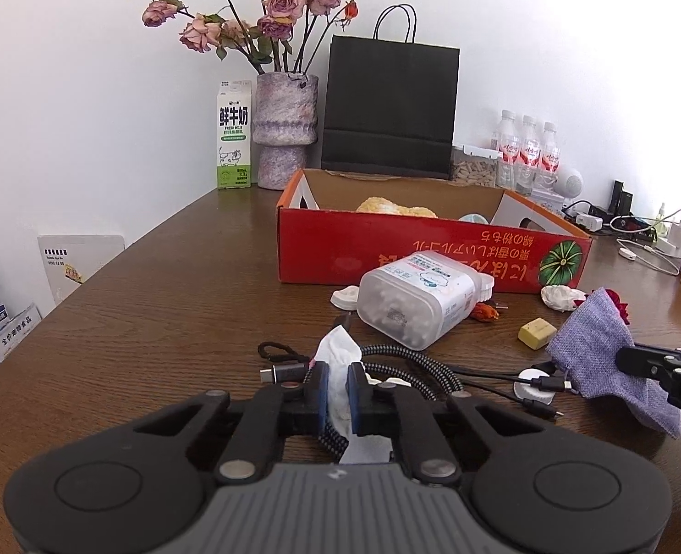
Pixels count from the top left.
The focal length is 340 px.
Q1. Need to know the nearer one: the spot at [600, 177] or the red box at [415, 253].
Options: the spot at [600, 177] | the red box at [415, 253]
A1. the red box at [415, 253]

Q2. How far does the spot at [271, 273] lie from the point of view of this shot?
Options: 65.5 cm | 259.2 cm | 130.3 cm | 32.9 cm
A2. 32.9 cm

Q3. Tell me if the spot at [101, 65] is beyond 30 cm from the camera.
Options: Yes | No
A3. Yes

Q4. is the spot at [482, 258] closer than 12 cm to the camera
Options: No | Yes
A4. No

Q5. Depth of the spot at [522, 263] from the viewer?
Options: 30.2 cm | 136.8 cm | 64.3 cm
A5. 30.2 cm

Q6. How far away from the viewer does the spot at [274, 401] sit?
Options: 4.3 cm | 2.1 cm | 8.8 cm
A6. 8.8 cm

